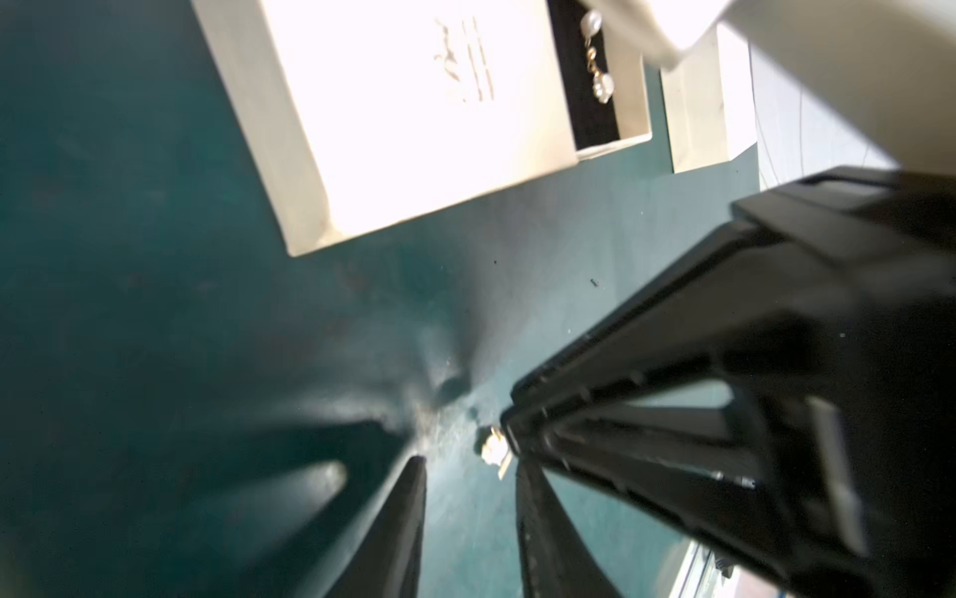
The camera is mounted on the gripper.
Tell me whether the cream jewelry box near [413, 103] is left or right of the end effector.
Left.
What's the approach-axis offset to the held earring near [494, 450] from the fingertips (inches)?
0.8 in.
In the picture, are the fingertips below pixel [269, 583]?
No.
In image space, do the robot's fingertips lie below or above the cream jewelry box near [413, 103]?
Below.
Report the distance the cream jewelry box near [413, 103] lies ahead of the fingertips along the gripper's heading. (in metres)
0.010 m.
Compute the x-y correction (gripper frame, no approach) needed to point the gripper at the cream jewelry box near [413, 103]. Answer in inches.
Left by 0.5 in, up by 3.5 in.
